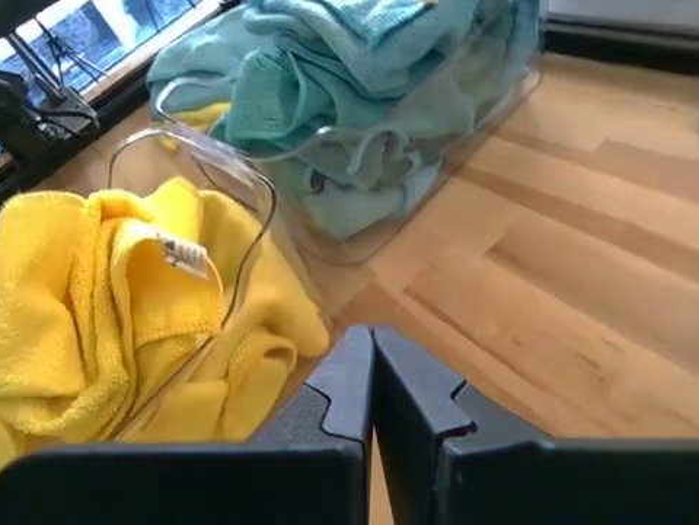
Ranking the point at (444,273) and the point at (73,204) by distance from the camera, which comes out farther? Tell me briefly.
The point at (444,273), it's more distant.
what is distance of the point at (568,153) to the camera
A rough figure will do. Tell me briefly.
That's 31 centimetres.
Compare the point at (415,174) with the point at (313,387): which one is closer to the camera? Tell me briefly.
the point at (313,387)
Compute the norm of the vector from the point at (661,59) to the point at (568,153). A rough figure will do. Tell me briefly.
Straight line: 9 centimetres.
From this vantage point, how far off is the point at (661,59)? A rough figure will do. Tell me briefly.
Somewhere near 32 centimetres.
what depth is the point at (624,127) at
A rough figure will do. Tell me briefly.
Roughly 30 centimetres from the viewpoint.
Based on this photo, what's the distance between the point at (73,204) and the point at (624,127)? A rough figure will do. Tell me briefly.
My estimate is 32 centimetres.
